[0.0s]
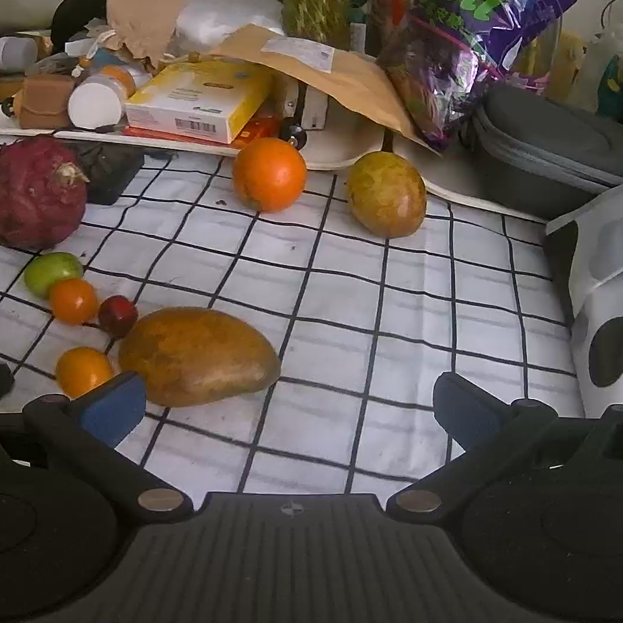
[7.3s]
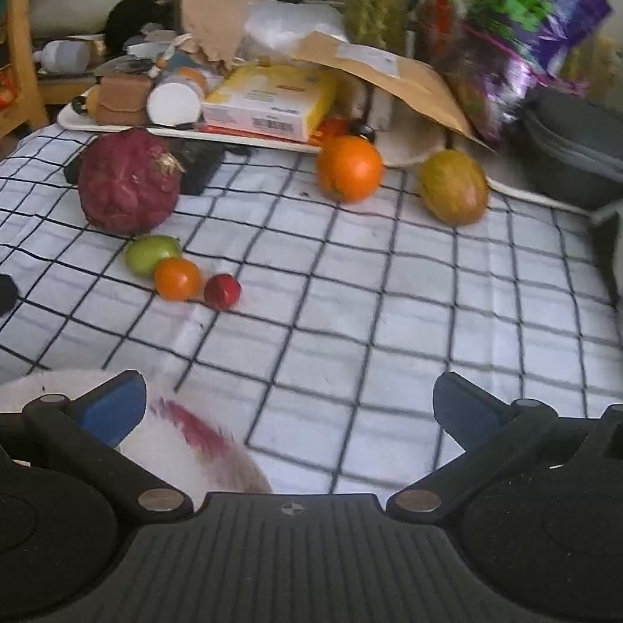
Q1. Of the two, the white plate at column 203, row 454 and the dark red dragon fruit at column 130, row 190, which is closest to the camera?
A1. the white plate

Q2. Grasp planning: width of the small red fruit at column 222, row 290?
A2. 0.9 in

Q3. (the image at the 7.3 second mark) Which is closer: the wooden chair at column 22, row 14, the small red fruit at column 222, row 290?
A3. the small red fruit

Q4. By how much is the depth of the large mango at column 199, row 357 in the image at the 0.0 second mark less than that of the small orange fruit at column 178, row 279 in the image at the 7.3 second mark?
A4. 2.9 in

